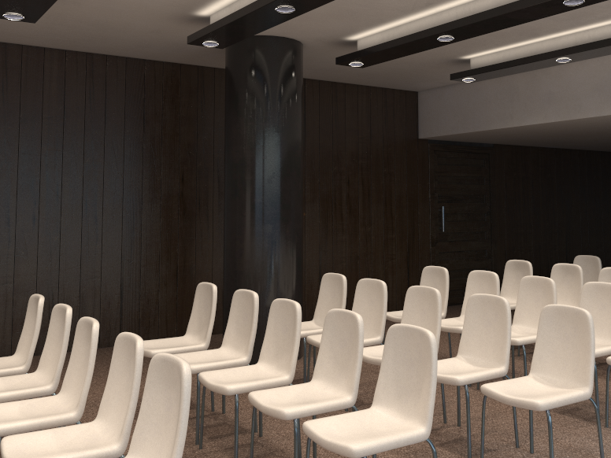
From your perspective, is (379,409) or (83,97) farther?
(83,97)

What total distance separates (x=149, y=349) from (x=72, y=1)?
9.27 ft

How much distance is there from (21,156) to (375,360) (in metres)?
4.40

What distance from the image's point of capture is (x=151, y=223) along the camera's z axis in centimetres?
785

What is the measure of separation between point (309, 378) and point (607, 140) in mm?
6629

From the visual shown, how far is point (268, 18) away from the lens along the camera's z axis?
515 centimetres

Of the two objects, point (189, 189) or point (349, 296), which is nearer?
point (189, 189)

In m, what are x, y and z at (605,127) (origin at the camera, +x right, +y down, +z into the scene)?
(3.77, -1.27, 8.43)

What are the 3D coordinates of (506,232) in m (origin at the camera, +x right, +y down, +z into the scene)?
(3.20, 0.06, 10.95)

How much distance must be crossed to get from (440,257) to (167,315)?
4235 mm

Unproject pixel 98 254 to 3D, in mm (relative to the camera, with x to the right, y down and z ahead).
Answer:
(-2207, 259, 7555)

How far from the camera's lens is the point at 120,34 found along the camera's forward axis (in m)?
6.59

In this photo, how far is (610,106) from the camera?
7.26m

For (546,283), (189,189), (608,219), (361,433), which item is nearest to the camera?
(361,433)

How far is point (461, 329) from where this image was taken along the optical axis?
583 centimetres

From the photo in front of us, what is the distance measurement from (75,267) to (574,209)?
27.5ft

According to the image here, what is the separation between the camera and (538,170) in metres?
11.4

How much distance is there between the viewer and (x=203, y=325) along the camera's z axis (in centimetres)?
548

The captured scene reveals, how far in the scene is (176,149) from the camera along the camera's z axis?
26.2ft

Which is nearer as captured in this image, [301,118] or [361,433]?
[361,433]

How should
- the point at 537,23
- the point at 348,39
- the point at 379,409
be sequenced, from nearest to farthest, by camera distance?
the point at 379,409 → the point at 537,23 → the point at 348,39

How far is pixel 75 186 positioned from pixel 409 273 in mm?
4741

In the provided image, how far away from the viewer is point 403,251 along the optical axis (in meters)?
9.81
